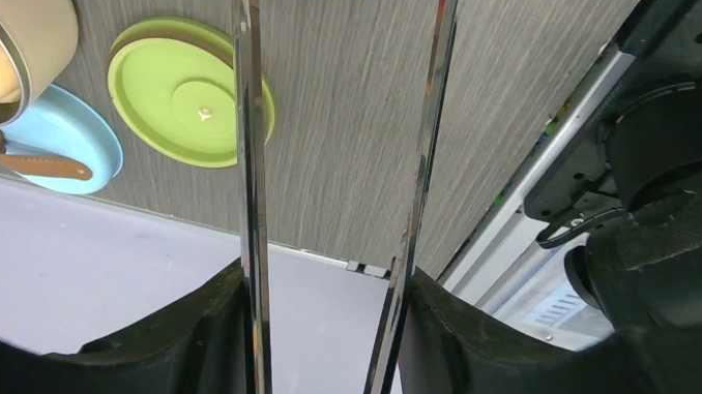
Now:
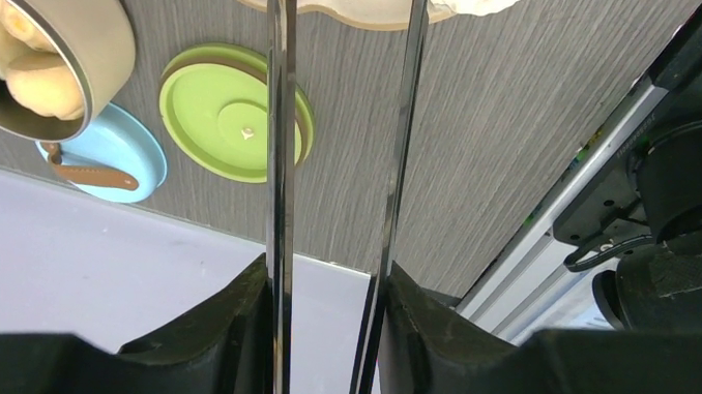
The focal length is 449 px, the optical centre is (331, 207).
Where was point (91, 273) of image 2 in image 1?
[48, 271]
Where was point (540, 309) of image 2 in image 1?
[515, 288]
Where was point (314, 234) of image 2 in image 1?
[282, 220]
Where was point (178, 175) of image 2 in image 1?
[135, 162]
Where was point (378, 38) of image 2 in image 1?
[338, 6]
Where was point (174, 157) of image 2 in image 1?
[129, 143]
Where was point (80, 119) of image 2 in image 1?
[17, 101]
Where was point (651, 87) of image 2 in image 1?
[619, 53]
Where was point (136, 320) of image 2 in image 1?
[98, 317]
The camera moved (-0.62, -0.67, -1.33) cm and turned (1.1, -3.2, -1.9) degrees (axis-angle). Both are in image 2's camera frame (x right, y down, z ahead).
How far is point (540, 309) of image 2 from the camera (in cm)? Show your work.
In image 1: (515, 288)
Lens distortion: small
Without the rotation = (515, 288) rotated by (-1.1, 3.2, 1.9) degrees = (543, 306)
Disparity in x = 543 - 540 = 3 px, too small to triangulate
Estimated depth ~ 41.6 cm
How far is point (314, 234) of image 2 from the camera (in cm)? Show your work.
In image 1: (282, 220)
Lens distortion: small
Without the rotation = (282, 220) rotated by (-1.1, 3.2, 1.9) degrees = (307, 227)
Disparity in x = 307 - 314 = -7 px, too small to triangulate
Estimated depth ~ 41.5 cm
